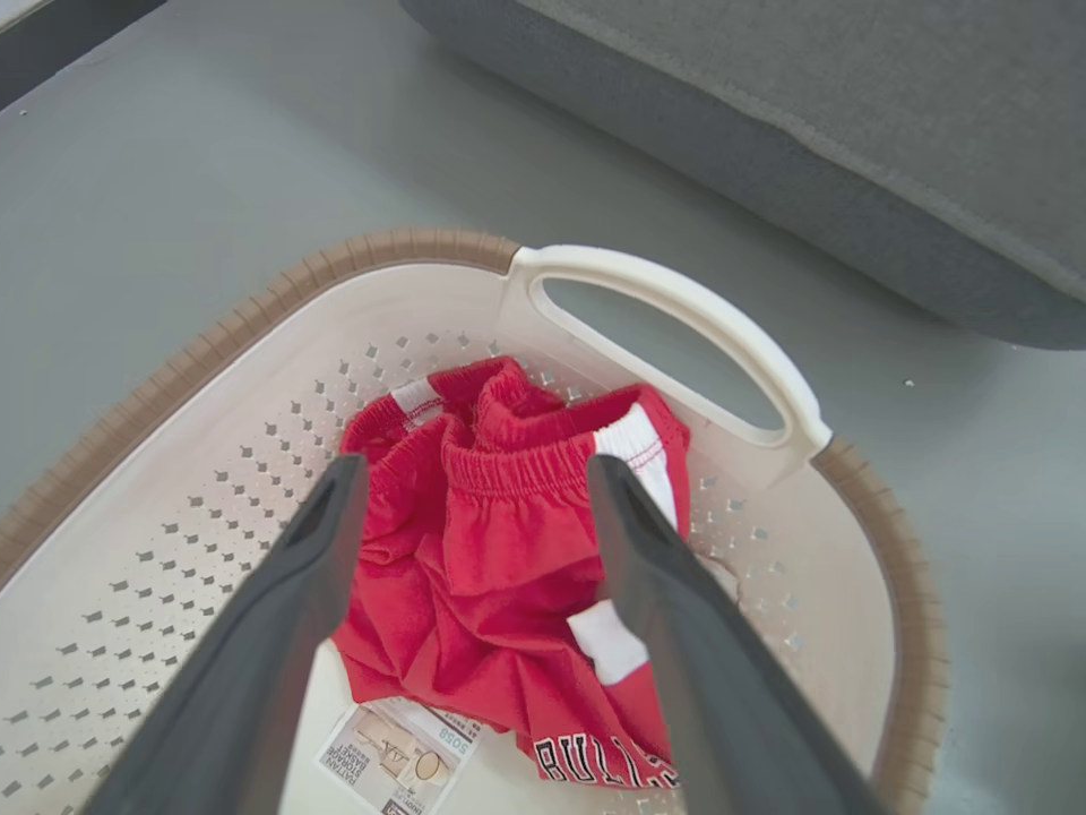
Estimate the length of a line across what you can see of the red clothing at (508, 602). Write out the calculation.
Actual size ≈ 15.1 cm
Opposite edges: (502, 731), (521, 365)
Size in pixels = sqrt((521 - 502)^2 + (731 - 365)^2) = 366 px
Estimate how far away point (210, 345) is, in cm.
17.0
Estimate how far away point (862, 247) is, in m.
0.316
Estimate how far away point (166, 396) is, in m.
0.167
